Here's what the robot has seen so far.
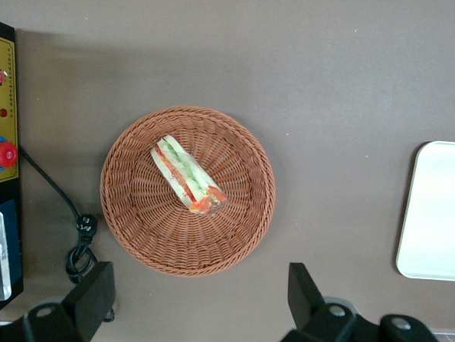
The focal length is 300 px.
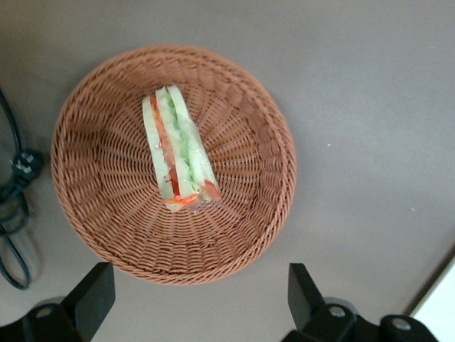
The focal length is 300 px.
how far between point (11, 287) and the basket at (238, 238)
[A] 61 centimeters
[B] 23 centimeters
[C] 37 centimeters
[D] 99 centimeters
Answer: C
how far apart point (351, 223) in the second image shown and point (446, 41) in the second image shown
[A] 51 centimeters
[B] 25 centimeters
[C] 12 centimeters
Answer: B
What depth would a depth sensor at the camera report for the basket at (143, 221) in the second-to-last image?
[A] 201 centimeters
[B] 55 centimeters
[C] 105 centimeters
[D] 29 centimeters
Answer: B
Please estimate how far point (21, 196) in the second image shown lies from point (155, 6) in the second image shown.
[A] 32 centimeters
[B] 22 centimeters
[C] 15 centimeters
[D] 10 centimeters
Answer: A
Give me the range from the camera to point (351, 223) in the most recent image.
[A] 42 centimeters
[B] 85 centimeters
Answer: A
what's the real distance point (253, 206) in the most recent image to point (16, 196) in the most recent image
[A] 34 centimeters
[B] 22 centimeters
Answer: A
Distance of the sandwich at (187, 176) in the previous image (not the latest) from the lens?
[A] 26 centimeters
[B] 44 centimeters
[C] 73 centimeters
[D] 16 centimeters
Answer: B
